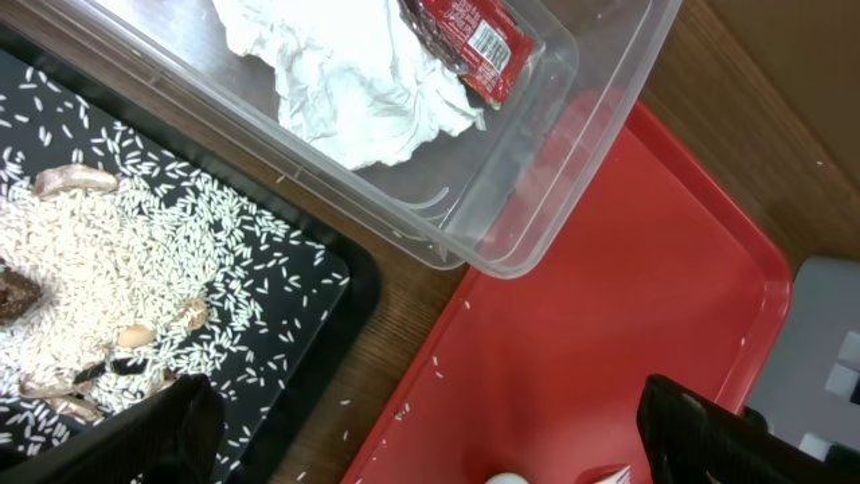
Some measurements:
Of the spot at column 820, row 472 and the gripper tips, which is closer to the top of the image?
the gripper tips
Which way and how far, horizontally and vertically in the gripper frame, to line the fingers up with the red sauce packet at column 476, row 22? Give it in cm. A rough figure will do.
right: 3 cm and up: 8 cm
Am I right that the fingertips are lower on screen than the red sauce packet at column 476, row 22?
yes
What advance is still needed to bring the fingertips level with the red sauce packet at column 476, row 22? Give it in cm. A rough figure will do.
about 22 cm
